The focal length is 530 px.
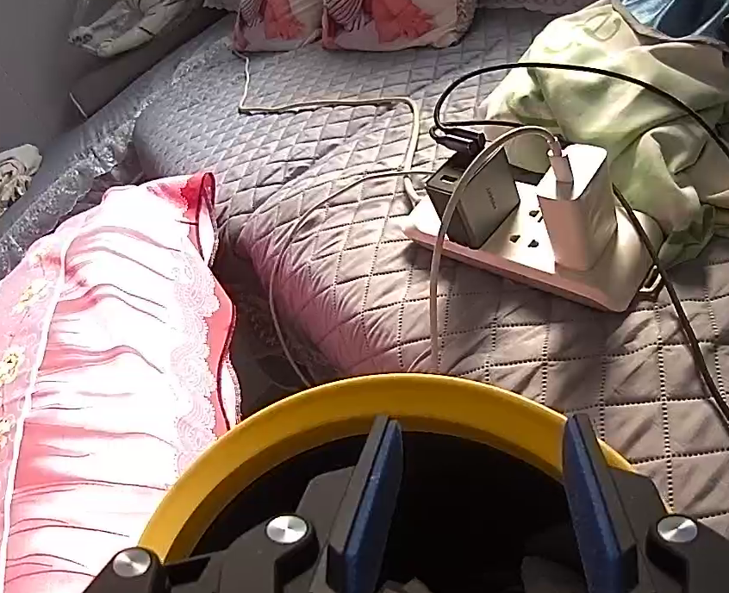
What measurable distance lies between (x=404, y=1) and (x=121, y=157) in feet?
3.293

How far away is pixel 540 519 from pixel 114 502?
0.839 feet

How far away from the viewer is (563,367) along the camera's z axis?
12.04 inches

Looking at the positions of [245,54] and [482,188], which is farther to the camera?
[245,54]

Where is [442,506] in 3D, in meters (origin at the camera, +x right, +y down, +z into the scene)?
(0.034, 0.099, 0.235)

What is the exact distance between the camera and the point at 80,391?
35.2 cm

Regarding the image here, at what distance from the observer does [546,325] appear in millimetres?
332

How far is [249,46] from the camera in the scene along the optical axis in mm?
1192

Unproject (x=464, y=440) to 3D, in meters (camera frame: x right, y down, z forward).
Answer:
(0.040, 0.061, 0.214)

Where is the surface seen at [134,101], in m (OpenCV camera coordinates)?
(-0.782, -0.618, 1.545)

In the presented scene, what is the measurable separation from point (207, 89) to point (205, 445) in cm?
98.3

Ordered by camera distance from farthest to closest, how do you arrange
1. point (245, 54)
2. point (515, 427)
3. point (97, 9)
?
point (97, 9) > point (245, 54) > point (515, 427)

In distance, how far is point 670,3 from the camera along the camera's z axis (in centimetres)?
34.6

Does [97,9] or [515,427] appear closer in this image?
[515,427]

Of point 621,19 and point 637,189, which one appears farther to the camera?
point 621,19

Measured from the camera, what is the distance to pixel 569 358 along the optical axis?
0.308 metres

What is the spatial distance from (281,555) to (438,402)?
0.148 meters

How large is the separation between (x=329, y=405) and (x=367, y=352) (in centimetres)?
17.8

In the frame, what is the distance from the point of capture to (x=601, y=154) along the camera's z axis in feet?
0.947

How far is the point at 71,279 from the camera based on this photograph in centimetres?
44.6

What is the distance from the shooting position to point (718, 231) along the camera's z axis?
1.023ft

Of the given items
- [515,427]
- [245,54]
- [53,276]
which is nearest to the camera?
[515,427]

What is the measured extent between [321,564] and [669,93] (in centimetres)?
39.1
